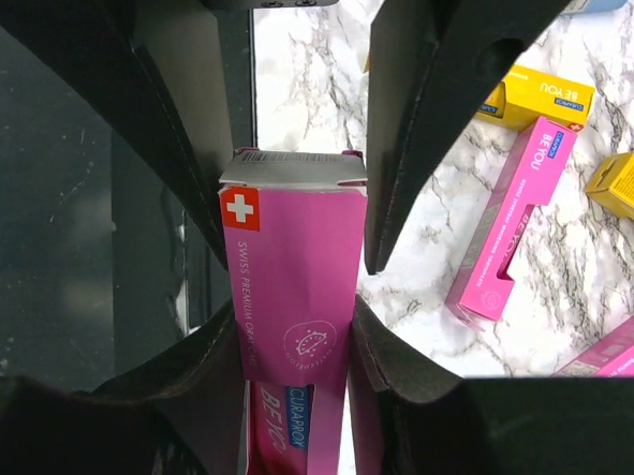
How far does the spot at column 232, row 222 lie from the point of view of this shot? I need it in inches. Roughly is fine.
approximately 4 in
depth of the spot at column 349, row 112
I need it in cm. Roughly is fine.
approximately 37 cm
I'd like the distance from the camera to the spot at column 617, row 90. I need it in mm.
approximately 361 mm
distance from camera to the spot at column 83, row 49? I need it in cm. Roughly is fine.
approximately 7 cm
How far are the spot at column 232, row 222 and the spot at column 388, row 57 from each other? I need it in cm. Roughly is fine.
approximately 5 cm
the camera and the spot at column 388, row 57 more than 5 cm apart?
yep
